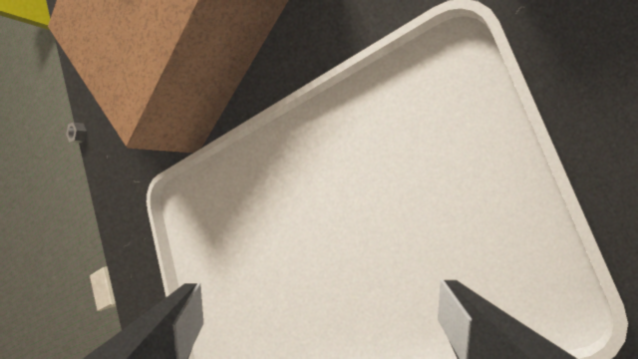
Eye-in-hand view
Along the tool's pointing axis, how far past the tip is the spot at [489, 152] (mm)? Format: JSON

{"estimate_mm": 71}

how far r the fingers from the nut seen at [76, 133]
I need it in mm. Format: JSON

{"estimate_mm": 376}

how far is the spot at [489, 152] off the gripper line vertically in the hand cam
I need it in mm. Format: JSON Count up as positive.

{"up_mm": 36}

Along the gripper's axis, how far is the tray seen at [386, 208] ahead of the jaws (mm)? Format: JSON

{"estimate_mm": 94}

